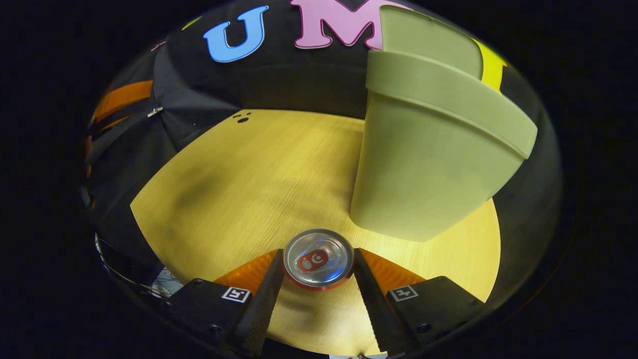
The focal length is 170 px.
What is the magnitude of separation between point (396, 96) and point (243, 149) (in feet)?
1.522

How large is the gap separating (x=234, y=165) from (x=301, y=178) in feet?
0.669

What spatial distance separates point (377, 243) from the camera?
252mm

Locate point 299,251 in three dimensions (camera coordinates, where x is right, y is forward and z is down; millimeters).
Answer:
(-17, 123, 68)

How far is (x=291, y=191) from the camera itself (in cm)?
34.0

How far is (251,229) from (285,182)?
0.141m

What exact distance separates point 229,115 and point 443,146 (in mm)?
914

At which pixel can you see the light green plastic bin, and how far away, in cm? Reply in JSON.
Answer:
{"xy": [428, 164], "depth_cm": 12.8}

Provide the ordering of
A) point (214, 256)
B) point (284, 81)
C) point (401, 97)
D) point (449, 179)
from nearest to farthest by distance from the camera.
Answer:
point (401, 97) < point (449, 179) < point (214, 256) < point (284, 81)

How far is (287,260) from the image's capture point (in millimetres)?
117

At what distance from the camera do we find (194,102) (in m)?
0.572

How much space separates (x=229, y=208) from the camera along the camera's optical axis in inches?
12.21

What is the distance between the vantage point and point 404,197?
0.174 m

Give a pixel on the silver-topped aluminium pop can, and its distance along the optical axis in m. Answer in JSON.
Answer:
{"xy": [318, 259], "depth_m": 0.118}

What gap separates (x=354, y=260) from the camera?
0.392 feet

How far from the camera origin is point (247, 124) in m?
0.584

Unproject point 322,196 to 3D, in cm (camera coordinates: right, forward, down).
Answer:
(0.8, 32.9, 4.0)

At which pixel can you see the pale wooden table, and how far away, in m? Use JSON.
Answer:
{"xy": [237, 189], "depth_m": 0.347}

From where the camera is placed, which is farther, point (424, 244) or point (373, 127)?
point (424, 244)

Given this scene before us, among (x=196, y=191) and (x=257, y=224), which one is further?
(x=196, y=191)
